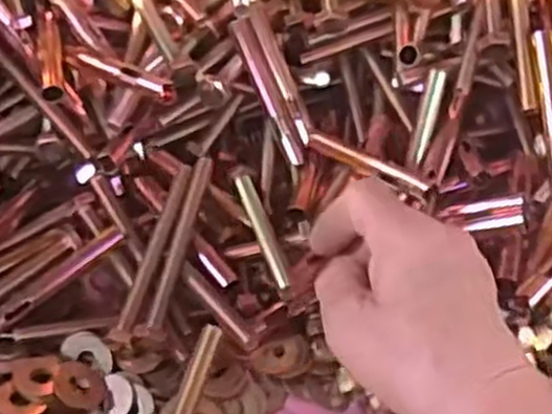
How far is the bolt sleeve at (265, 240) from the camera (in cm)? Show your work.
Opposite edges: (238, 171), (287, 290)
True size ~ 6.5 cm
Size in pixels = sqrt((287 - 238)**2 + (290 - 171)**2) = 129 px
Focal length ~ 830 px
Depth = focal length * true size / size in pixels = 830 * 6.5 / 129 = 41.8 cm
